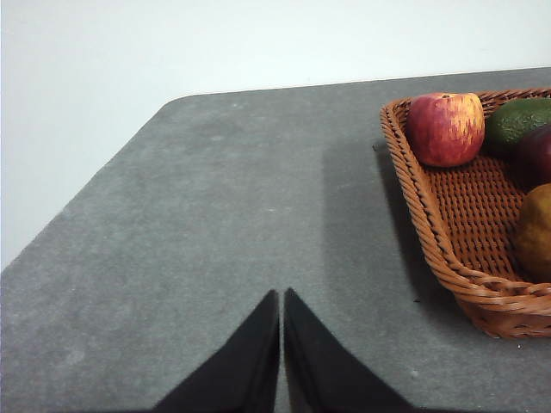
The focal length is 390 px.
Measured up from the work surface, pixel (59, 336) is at 0 millimetres.
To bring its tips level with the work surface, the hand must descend 113 millimetres.
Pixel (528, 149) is 48 millimetres above the work surface.
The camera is 204 millimetres above the work surface.
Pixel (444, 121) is 66 millimetres above the work surface.
